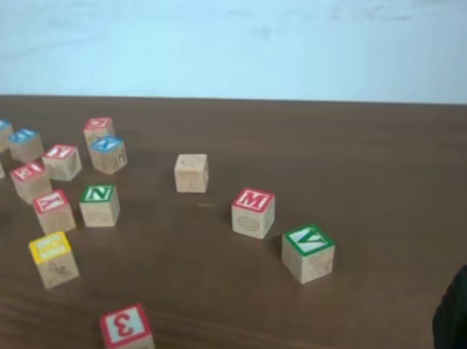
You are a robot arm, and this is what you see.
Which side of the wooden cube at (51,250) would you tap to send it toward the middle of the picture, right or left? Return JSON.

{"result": "left"}

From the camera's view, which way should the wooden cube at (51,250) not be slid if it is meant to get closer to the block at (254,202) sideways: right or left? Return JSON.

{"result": "left"}

